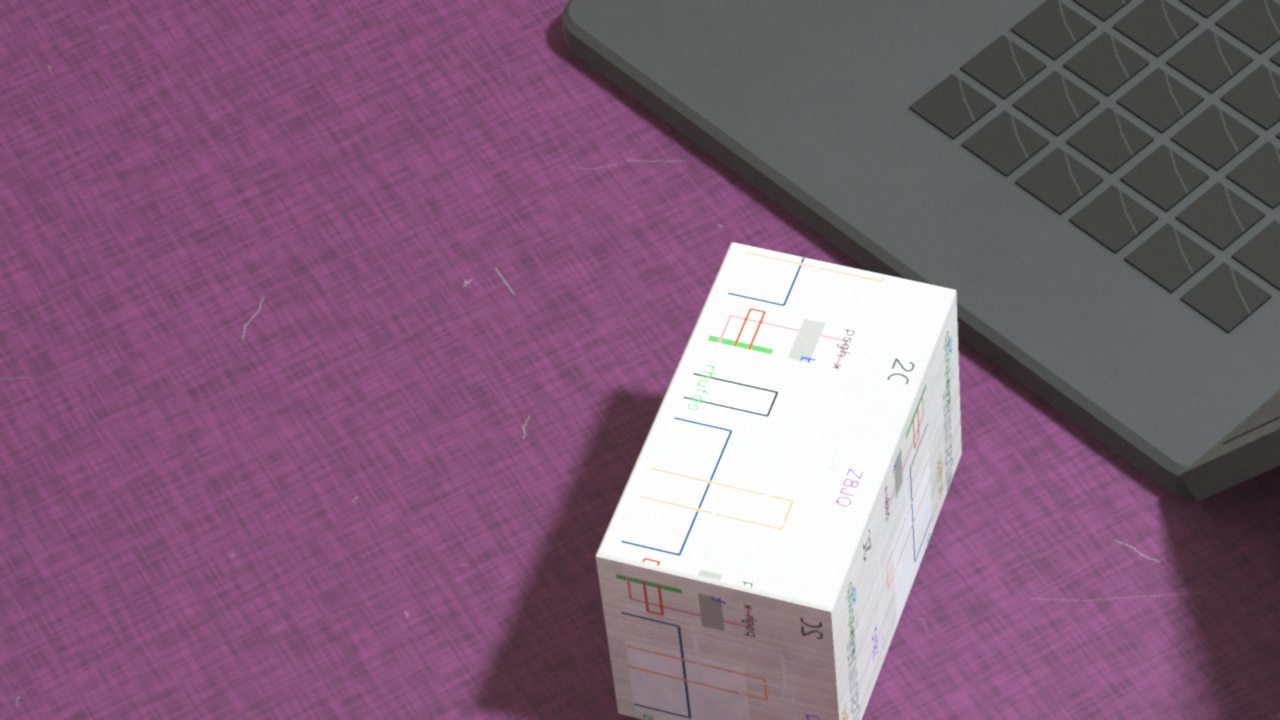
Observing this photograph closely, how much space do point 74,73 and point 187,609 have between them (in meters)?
0.187

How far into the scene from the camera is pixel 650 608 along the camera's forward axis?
98.7 cm

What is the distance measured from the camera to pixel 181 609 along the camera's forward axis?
1057 mm

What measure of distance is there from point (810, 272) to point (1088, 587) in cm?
10.3

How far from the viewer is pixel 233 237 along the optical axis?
1133 mm

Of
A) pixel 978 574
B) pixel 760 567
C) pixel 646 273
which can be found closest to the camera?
pixel 760 567

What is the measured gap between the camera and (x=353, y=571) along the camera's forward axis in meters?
1.060

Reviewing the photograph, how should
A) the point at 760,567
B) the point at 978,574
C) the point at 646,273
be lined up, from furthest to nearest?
the point at 646,273 > the point at 978,574 > the point at 760,567

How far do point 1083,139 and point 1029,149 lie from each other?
14 millimetres

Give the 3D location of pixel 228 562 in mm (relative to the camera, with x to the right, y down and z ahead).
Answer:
(-102, 50, 1065)

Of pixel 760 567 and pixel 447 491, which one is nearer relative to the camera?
pixel 760 567

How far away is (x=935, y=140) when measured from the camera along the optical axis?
1119 mm

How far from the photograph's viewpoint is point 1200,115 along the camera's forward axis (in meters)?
1.116

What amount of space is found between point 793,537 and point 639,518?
0.036 meters

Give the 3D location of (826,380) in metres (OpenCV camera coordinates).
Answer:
(0.043, 0.005, 1.004)

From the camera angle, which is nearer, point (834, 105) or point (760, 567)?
point (760, 567)

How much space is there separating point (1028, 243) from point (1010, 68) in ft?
0.196

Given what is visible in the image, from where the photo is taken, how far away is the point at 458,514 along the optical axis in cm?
106.9

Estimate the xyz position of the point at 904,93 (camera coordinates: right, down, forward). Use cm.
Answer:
(6.9, -7.0, 113.0)

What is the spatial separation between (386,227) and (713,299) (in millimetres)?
139

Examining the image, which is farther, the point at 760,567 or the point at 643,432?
the point at 643,432

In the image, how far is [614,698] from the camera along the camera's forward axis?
1030mm

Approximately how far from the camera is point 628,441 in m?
1.079
